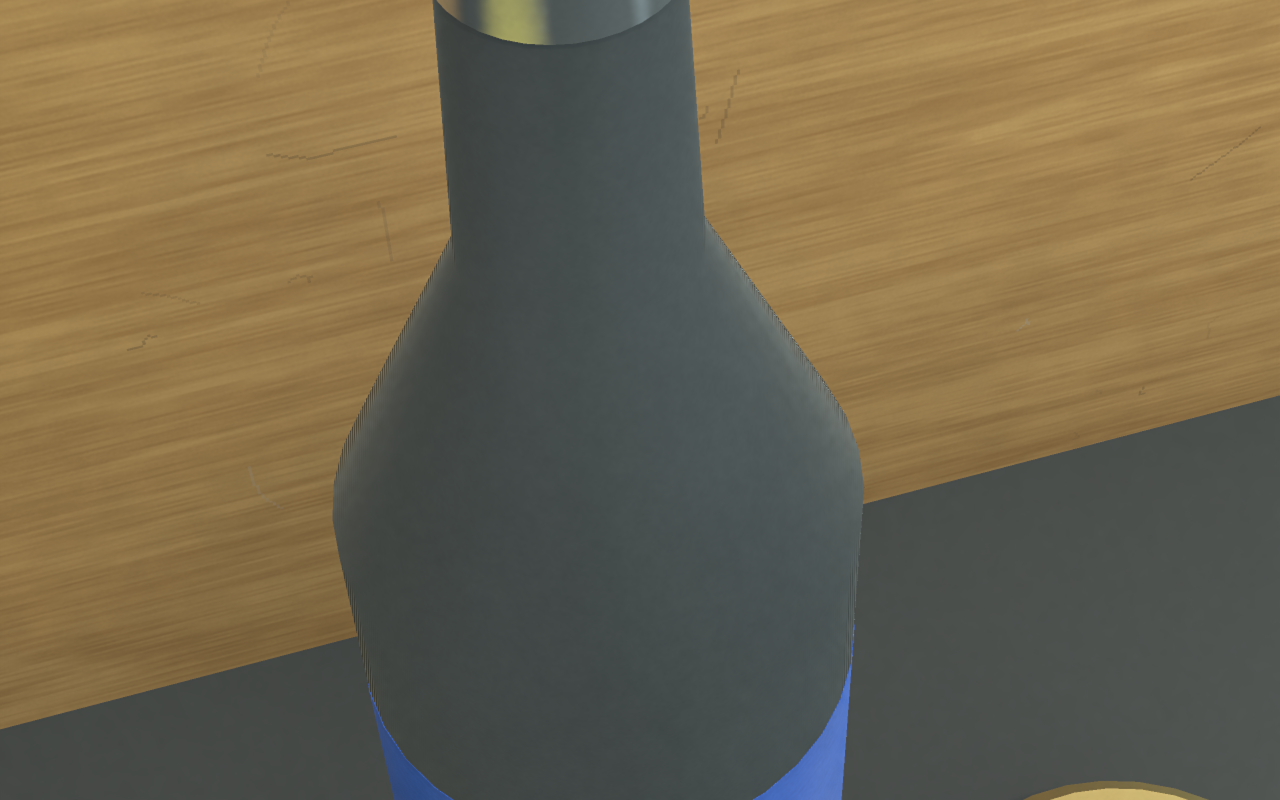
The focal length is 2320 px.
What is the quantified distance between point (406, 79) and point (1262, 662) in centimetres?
24.5

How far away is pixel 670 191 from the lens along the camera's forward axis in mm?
271

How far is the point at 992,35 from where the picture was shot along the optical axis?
1.470 ft

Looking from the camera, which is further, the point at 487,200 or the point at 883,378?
the point at 883,378

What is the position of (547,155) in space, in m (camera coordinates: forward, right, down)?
(0.259, -0.010, -0.027)

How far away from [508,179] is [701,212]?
30mm

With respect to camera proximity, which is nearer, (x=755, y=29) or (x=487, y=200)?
(x=487, y=200)

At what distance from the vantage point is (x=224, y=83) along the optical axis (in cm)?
40.2

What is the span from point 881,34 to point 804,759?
15.6 cm

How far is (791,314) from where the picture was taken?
0.495 meters

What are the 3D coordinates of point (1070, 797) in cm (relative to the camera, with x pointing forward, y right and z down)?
(46.7, 8.7, 8.0)

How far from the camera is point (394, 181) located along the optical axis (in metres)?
0.431

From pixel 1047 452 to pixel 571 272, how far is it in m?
0.311

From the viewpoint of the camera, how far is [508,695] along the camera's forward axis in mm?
309

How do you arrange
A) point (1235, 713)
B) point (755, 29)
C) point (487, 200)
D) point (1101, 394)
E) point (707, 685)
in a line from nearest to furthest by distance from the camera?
1. point (487, 200)
2. point (707, 685)
3. point (755, 29)
4. point (1235, 713)
5. point (1101, 394)

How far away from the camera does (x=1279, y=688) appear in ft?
1.713

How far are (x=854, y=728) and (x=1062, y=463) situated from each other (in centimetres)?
9.1

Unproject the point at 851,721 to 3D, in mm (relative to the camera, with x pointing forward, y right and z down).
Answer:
(520, 47, 72)

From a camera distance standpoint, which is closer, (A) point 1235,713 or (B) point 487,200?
(B) point 487,200

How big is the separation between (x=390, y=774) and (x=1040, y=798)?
0.159 m

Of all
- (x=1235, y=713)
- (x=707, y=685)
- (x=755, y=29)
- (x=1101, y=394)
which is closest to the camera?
(x=707, y=685)

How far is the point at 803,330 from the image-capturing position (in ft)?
1.641

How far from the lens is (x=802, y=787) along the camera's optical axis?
351 millimetres
